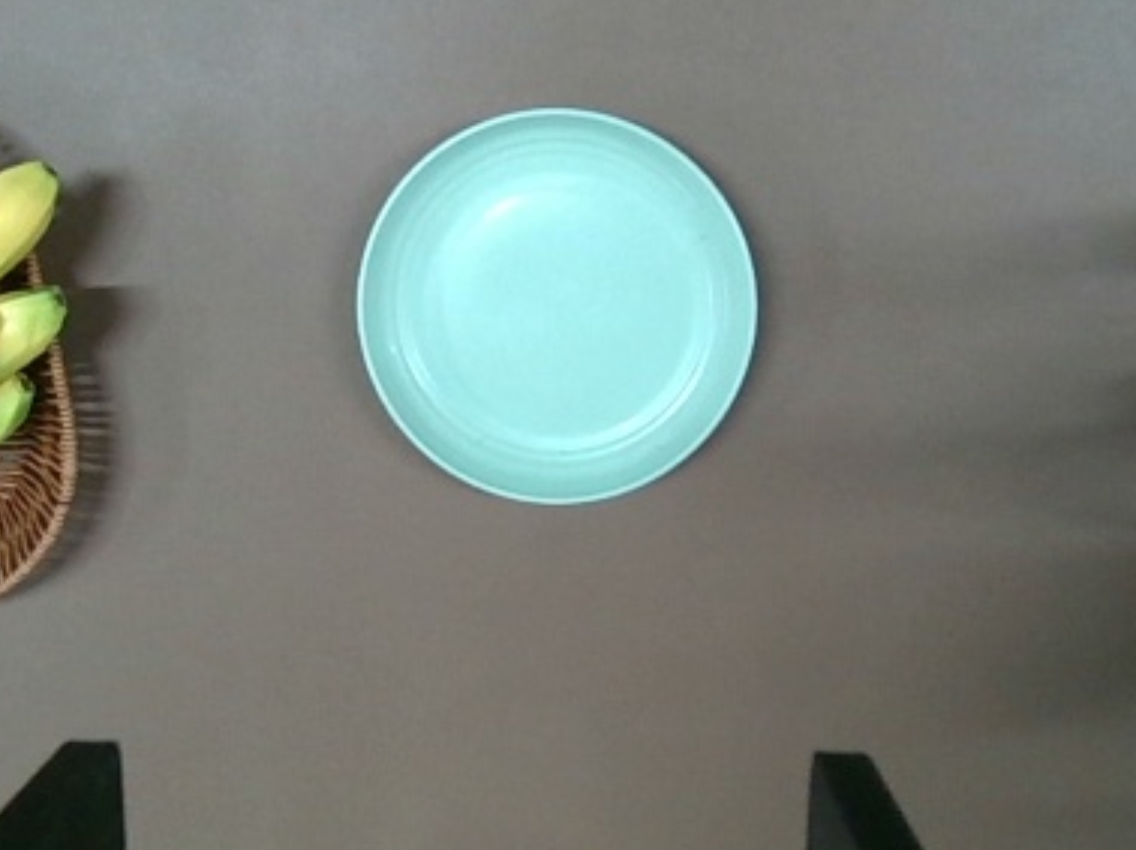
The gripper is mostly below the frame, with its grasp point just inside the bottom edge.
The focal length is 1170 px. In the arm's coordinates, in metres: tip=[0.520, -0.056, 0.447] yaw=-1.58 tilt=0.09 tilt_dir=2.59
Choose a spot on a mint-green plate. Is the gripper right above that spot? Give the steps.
Mint-green plate: at (554, 274)
Going straight down, the gripper lands at: (561, 358)
Offset right in the image ≈ -0.002 m
Offset up in the image ≈ 0.043 m
Image right, in the arm's axes = (cos(yaw), sin(yaw)) = (cos(-1.58), sin(-1.58)) = (-0.009, -1.000)
Image up, in the arm's axes = (-sin(yaw), cos(yaw)) = (1.000, -0.009)
Move = offset right × image right + offset up × image up = -0.002 × (-0.009, -1.000) + 0.043 × (1.000, -0.009) = (0.043, 0.002) m
New position = tip + move = (0.520, -0.056) + (0.043, 0.002) = (0.563, -0.054) m
Length of the move = √(0.043² + 0.002²) = 0.043 m
Lined up (within 0.02 m)? 0.043 ≥ 0.02, so no
